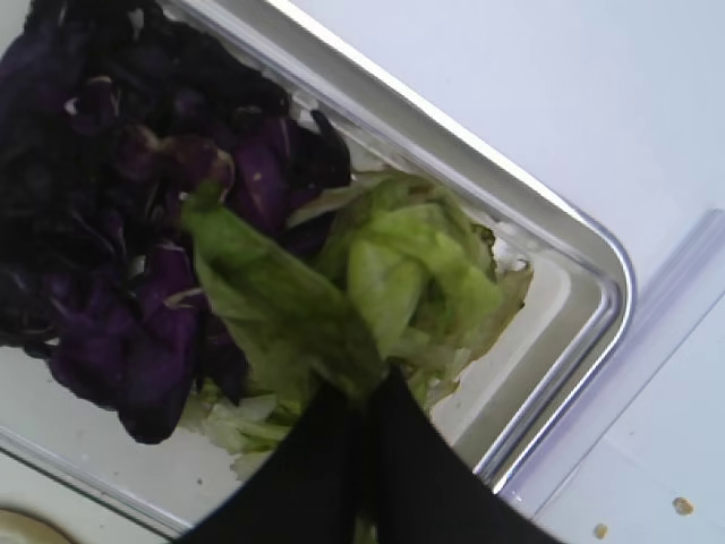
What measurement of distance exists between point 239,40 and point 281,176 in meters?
0.046

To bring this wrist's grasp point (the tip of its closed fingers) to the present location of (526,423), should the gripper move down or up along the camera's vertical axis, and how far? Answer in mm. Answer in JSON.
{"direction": "down", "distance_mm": 32}

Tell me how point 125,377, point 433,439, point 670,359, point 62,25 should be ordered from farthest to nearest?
point 670,359 > point 125,377 > point 62,25 > point 433,439

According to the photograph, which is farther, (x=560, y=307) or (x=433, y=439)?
(x=560, y=307)

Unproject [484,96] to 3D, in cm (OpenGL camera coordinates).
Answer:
(4.1, 5.4, -19.0)

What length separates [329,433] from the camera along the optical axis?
8.7cm

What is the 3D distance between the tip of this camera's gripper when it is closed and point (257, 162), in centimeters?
8.6

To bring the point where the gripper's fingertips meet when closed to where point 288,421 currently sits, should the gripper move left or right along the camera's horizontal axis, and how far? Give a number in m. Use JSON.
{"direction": "left", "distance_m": 0.027}

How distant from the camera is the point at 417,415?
0.094 metres

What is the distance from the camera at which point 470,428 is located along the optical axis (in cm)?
21.6

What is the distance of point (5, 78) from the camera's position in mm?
162

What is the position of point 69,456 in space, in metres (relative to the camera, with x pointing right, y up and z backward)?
(-0.113, -0.077, -0.213)

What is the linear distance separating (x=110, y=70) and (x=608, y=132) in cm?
16.4

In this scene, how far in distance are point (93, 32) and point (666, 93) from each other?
0.187 m

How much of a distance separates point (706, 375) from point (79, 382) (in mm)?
227

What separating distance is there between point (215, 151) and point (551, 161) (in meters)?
0.115

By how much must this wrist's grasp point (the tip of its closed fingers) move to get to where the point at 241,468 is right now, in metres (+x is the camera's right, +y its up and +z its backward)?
(-0.044, -0.043, -0.078)

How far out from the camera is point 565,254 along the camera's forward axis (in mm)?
199

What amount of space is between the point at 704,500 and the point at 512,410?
0.298 feet

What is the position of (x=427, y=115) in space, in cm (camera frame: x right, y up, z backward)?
(2.1, 4.7, -18.7)

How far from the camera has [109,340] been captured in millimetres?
187

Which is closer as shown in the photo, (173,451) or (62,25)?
(62,25)

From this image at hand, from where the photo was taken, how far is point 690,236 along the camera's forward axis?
0.668 ft

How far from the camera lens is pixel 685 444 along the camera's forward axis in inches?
8.71

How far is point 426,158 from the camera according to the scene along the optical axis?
192mm

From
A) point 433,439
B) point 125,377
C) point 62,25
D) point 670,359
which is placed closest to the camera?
point 433,439

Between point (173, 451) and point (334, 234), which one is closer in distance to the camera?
point (334, 234)
